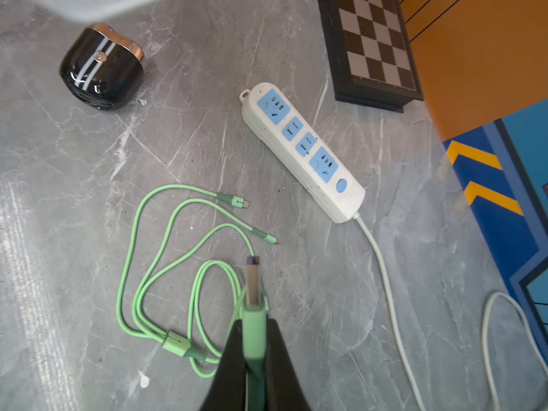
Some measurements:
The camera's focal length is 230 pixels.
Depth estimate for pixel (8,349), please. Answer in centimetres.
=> 15.8
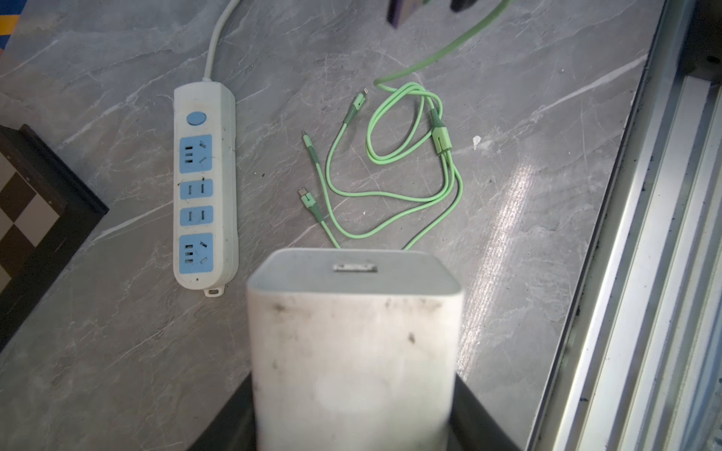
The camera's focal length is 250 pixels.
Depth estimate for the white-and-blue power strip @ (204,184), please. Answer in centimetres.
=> 24.1
